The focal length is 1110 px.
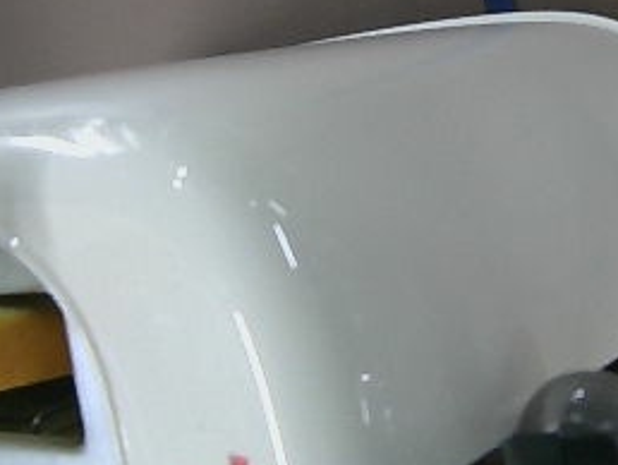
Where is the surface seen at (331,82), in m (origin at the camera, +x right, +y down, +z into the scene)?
(0.004, -0.024, 0.181)

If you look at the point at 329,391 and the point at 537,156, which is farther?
the point at 537,156

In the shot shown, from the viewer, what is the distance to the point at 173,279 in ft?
0.531

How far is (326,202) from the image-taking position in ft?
0.535

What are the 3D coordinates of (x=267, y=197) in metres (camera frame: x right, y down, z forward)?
(-0.006, -0.005, 0.159)

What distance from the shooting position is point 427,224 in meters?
0.172

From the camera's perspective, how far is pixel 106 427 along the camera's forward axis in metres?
0.186

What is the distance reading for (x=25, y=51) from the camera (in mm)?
428

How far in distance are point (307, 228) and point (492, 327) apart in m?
0.035

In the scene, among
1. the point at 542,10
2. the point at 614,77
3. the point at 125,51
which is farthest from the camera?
the point at 125,51

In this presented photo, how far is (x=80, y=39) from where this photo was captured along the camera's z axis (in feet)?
1.335

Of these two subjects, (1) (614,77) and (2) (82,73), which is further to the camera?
(2) (82,73)

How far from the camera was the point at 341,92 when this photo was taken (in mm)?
180

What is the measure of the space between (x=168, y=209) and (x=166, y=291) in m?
0.012

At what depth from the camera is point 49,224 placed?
0.574 feet

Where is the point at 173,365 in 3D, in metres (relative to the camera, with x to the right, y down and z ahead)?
(-0.019, 0.018, 0.165)

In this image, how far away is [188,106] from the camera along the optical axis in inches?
6.59

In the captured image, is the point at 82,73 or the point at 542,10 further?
the point at 82,73

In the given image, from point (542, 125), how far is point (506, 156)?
1.6 centimetres

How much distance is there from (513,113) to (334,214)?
0.052 metres

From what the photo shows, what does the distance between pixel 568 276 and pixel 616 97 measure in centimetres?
5.2

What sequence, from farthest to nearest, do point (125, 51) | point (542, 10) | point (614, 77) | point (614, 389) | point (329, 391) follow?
1. point (125, 51)
2. point (542, 10)
3. point (614, 77)
4. point (614, 389)
5. point (329, 391)
